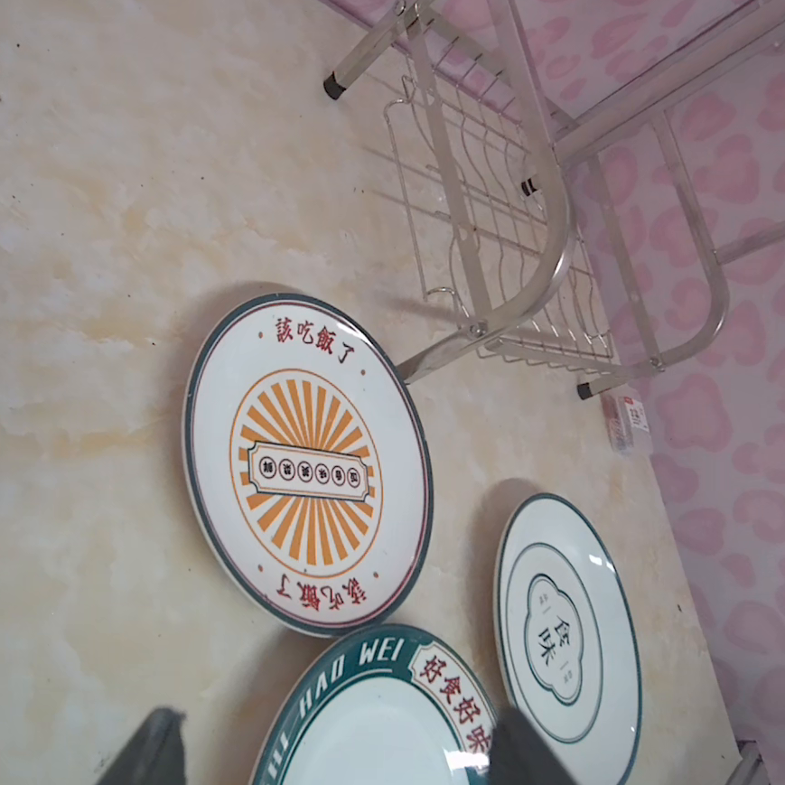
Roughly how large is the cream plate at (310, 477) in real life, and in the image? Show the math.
Real size ≈ 17.7 cm
Opposite edges: (252, 300), (360, 625)
Size in pixels = √((360 - 252)² + (625 - 300)²) = 342 px
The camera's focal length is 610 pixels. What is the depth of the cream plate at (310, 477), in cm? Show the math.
Distance = focal length · real size / size in pixels = 610 · 17.7 / 342 = 31.6 cm
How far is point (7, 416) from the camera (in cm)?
25.0
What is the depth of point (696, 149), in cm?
74.9
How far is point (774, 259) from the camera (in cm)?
69.3
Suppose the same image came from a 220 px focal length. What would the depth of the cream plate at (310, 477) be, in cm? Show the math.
Distance = focal length · real size / size in pixels = 220 · 17.7 / 342 = 11.4 cm
